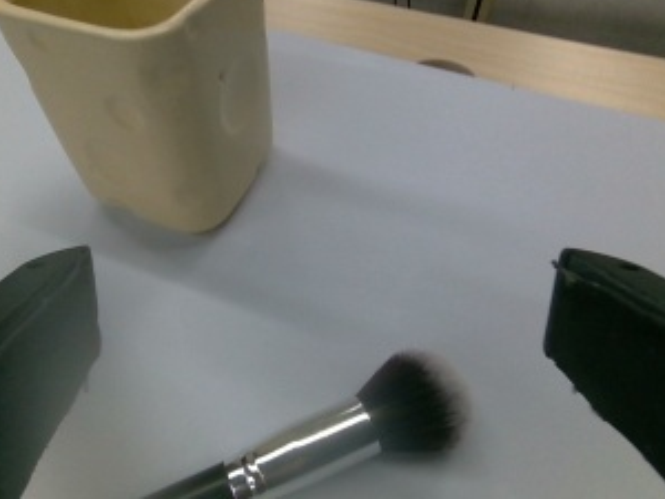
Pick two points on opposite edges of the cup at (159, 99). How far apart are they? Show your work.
Physical size ≈ 9.8 cm
Endpoints: (38, 99), (269, 99)
Size in pixels = 269 - 38 = 231 px
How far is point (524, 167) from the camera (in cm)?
25.0
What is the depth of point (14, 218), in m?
0.249
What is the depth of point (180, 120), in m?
0.176
